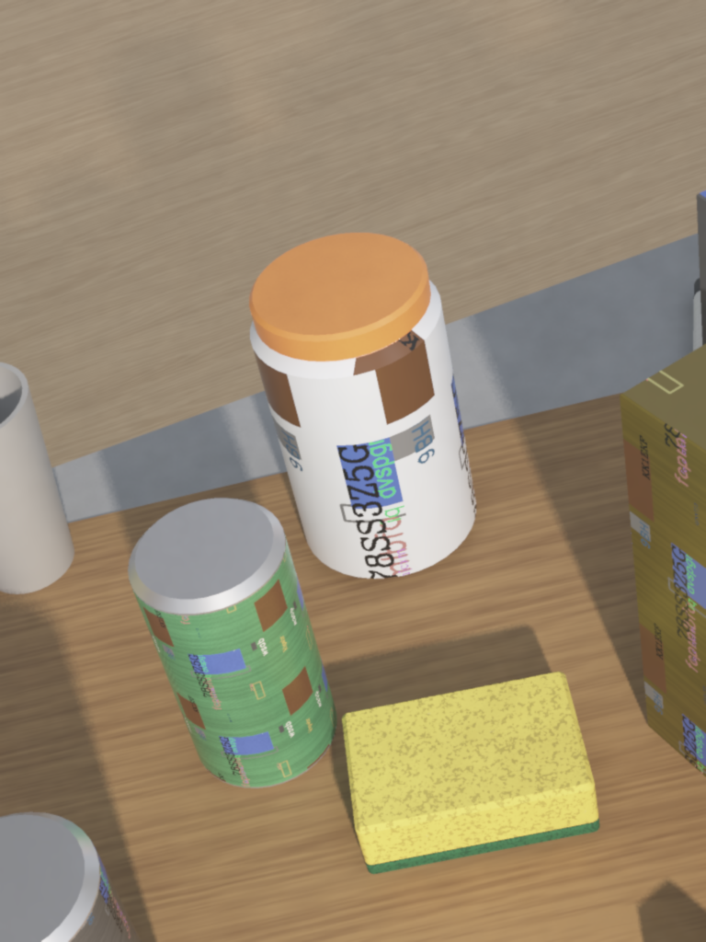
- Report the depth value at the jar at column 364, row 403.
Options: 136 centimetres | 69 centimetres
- 69 centimetres
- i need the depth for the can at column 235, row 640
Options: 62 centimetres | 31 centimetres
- 62 centimetres
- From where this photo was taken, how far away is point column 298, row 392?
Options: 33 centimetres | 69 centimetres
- 69 centimetres
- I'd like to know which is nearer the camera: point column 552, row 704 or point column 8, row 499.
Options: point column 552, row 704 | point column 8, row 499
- point column 552, row 704
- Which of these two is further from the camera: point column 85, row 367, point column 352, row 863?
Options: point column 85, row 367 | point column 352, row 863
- point column 85, row 367
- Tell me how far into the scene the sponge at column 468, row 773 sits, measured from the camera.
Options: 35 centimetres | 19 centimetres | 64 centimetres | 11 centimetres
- 64 centimetres
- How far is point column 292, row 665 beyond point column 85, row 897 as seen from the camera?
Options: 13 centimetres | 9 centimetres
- 13 centimetres
